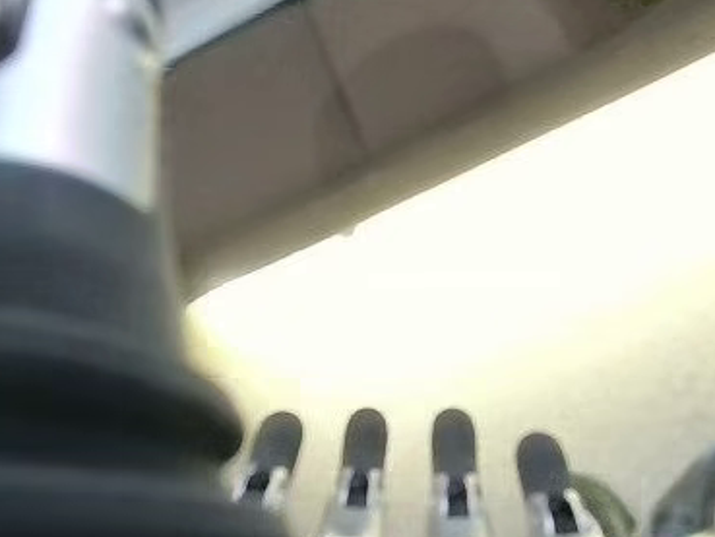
**distance camera point (252, 380)
In centimetres, please. Format: JSON**
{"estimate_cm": 64.2}

**distance camera point (710, 126)
In centimetres, please. Format: JSON**
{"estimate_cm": 56.6}

**How far off is point (710, 126) from point (394, 26) (centimetres)? Format: JSON**
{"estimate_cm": 30.9}

**distance point (665, 280) and point (541, 384)
In centimetres, please. Format: JSON**
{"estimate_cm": 14.5}

**Work out how far point (252, 380) is from point (314, 460). In centimetres, please. Format: JSON**
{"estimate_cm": 11.0}

**Depth reading at point (541, 384) (centimetres)? Format: JSON**
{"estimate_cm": 54.6}

**What distance is point (314, 460) from the camera at (centimetres)? Format: JSON**
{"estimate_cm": 59.3}

**Could you estimate how far point (601, 388) is from the camera (centimetres)? Format: JSON**
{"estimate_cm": 52.9}

